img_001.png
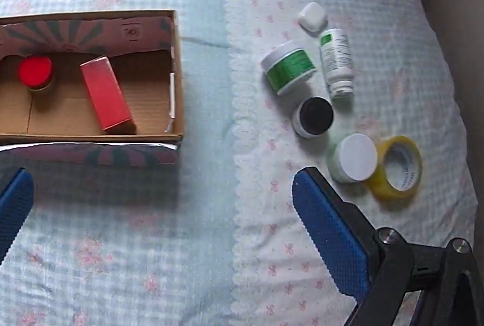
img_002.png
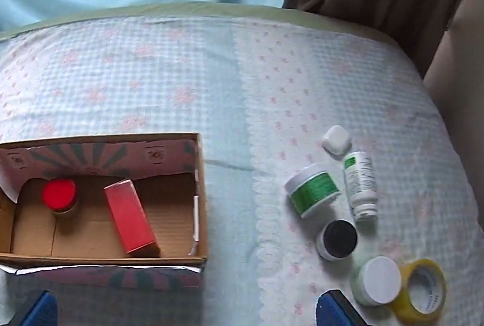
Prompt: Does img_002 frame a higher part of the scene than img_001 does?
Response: yes

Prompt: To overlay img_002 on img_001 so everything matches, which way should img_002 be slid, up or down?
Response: up

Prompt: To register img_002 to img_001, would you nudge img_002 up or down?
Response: up

